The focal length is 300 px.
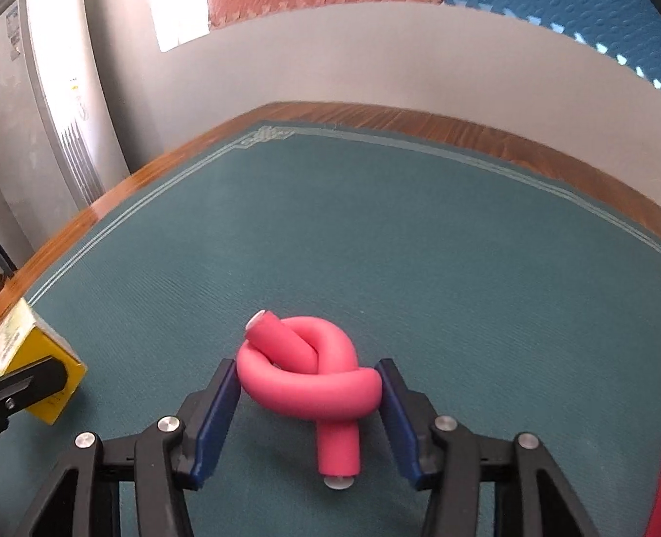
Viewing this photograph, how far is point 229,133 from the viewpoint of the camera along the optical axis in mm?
456

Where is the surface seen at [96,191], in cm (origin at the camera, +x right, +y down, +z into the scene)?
(-78.1, -28.1, 76.2)

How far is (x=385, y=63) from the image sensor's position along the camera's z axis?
47.2 centimetres

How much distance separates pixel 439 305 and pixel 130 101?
1.246m

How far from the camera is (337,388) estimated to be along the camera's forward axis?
9.3 centimetres

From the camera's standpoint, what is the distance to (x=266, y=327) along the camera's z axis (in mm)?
114

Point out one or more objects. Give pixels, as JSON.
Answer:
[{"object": "floor air conditioner", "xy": [34, 93]}, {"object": "pink knotted foam roller", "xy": [312, 375]}]

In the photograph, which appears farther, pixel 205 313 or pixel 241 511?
pixel 205 313

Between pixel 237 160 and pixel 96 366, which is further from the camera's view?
pixel 237 160

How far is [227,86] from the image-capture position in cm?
65.2

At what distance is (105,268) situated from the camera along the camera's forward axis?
214 millimetres

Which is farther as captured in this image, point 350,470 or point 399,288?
point 399,288

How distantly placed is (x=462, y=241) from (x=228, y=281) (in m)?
0.170

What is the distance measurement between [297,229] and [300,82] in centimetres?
52.0

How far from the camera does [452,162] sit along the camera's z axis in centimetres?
31.0

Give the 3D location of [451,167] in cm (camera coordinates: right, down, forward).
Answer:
(13.6, -11.3, 30.1)

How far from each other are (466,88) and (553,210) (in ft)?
1.079

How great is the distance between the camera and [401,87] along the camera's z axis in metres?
0.492
